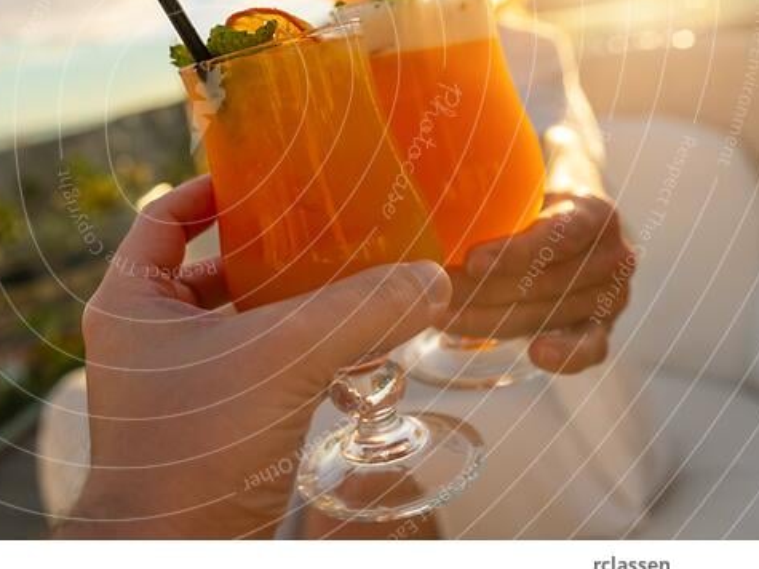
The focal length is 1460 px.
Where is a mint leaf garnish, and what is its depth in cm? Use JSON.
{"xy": [227, 42], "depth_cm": 50.3}
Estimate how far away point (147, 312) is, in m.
0.493
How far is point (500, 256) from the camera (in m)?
0.572
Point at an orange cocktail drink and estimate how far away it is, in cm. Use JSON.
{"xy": [456, 130], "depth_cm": 59.3}
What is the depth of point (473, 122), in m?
0.599
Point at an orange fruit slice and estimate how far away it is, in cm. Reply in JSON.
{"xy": [266, 16], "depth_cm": 51.7}
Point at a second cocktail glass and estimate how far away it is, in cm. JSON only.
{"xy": [325, 235], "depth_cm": 51.1}
